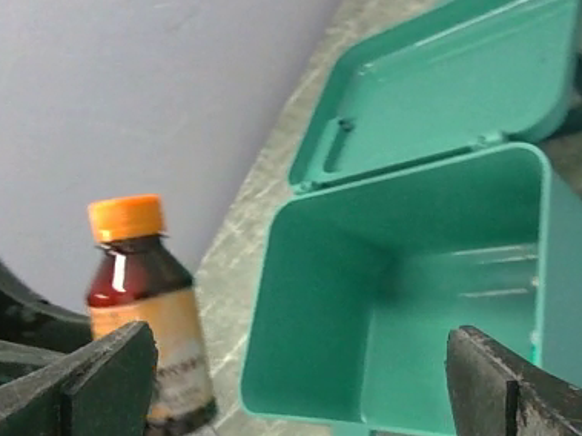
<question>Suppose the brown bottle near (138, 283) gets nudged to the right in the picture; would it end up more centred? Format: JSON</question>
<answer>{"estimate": "yes"}</answer>
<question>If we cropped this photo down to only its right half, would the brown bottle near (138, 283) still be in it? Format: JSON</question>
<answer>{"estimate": "no"}</answer>
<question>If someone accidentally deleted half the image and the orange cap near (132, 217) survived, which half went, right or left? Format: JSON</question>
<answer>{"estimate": "right"}</answer>
